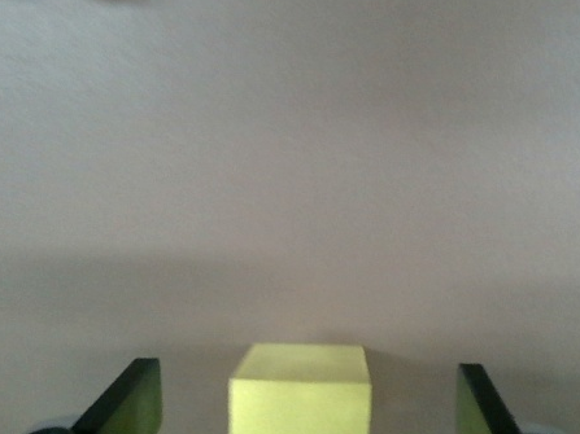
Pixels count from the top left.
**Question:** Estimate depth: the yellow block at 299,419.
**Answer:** 8.3 inches.

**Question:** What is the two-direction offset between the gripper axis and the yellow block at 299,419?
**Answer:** 0.3 inches left, then 1.4 inches down.

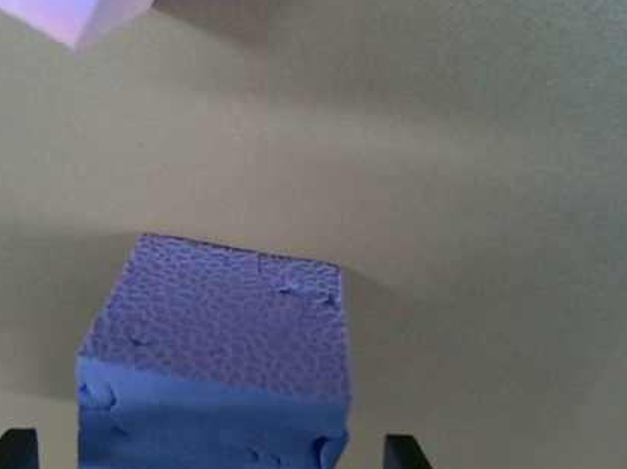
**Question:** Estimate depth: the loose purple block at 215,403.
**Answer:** 5.1 inches.

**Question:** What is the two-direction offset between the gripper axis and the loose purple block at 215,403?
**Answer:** 0.1 inches right, then 1.2 inches up.

